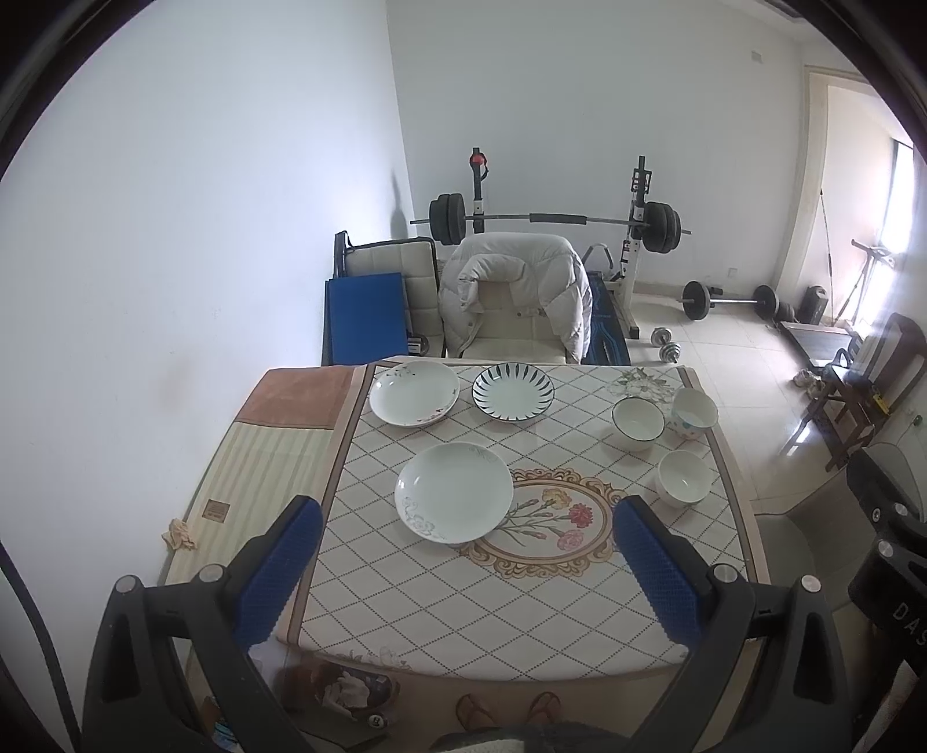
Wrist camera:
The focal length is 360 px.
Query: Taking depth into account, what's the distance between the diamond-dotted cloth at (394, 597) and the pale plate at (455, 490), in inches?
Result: 8.5
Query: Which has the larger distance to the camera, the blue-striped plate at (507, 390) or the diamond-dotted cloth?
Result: blue-striped plate
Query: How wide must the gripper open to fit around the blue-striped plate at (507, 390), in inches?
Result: 6.9
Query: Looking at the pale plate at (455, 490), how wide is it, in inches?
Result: 8.1
